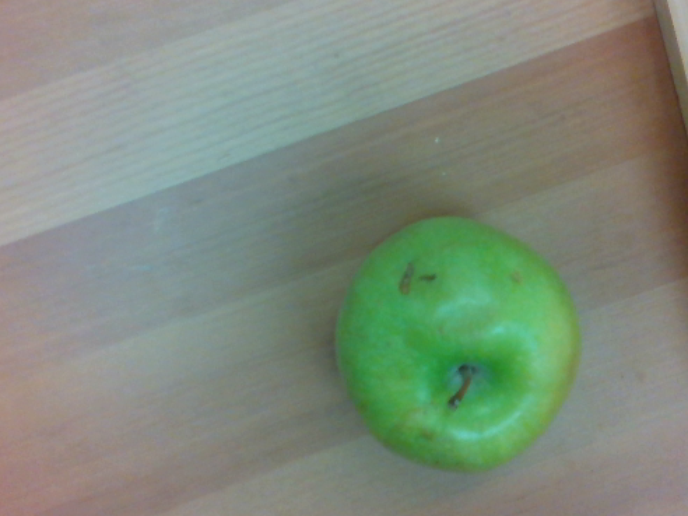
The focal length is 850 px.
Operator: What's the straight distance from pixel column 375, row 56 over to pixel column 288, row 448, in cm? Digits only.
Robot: 12.9
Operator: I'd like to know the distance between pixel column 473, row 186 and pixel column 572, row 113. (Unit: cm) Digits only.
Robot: 4.0
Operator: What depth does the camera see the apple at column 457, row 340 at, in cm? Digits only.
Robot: 21.9
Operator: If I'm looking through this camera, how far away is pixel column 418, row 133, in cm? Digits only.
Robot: 27.3
